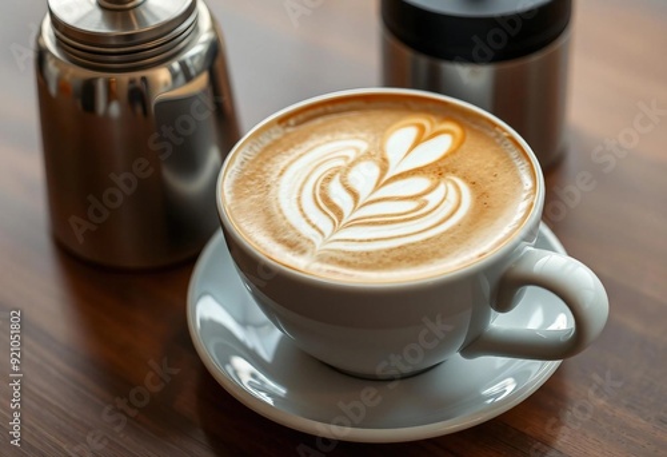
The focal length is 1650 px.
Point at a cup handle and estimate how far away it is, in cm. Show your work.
Pixel: (560, 286)
Opposite edges: (466, 357), (596, 277)
Size in pixels = sqrt((596 - 466)^2 + (357 - 277)^2) = 153 px
True size: about 4.9 cm
Depth = focal length * true size / size in pixels = 1650 * 4.9 / 153 = 52.8 cm
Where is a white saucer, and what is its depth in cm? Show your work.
Pixel: (343, 394)
Opposite edges: (196, 346), (535, 389)
Size in pixels = sqrt((535 - 196)^2 + (389 - 346)^2) = 342 px
True size: about 11.6 cm
Depth = focal length * true size / size in pixels = 1650 * 11.6 / 342 = 56.0 cm
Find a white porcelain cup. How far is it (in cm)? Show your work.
Pixel: (428, 302)
Opposite edges: (242, 278), (607, 308)
Size in pixels = sqrt((607 - 242)^2 + (308 - 278)^2) = 366 px
True size: about 11.8 cm
Depth = focal length * true size / size in pixels = 1650 * 11.8 / 366 = 53.2 cm
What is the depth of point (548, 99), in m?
0.643
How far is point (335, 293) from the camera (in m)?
0.521
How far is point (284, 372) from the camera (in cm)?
56.9
